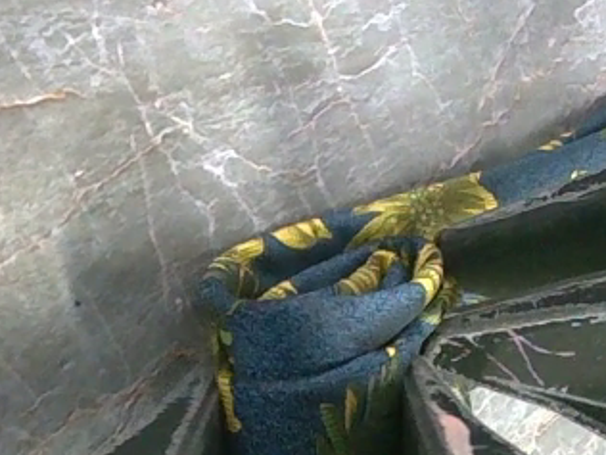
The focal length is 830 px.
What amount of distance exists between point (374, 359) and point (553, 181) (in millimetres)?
108

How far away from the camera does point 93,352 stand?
0.14 meters

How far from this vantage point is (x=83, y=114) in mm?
138

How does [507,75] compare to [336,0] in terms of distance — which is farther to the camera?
[507,75]

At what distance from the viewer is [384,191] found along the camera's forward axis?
0.609 feet

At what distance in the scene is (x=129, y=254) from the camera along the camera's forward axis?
0.14 metres

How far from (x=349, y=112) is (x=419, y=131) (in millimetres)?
22

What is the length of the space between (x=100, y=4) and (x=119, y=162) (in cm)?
2.6

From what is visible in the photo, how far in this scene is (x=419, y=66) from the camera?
7.54 inches

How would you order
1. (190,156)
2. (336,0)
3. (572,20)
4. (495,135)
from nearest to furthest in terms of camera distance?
(190,156) → (336,0) → (495,135) → (572,20)

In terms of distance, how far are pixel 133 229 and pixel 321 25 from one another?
0.194 ft

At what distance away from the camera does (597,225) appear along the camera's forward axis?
15.6 centimetres

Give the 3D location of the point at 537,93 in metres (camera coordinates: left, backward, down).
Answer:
(-0.063, -0.223, -0.036)

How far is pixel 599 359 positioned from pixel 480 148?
74 millimetres

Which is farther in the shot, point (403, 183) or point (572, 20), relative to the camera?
point (572, 20)

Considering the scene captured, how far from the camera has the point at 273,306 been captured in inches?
4.69

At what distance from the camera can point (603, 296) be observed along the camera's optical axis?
138mm

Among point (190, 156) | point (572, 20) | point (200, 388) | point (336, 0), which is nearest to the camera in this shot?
point (200, 388)

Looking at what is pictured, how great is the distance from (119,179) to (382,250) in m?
0.05

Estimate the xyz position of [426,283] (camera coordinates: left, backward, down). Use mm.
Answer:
(-21, -141, 10)

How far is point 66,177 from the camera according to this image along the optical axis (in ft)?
0.45

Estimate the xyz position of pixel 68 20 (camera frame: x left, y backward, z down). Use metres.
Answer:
(0.038, -0.136, -0.033)

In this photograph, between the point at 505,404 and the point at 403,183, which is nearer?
the point at 403,183
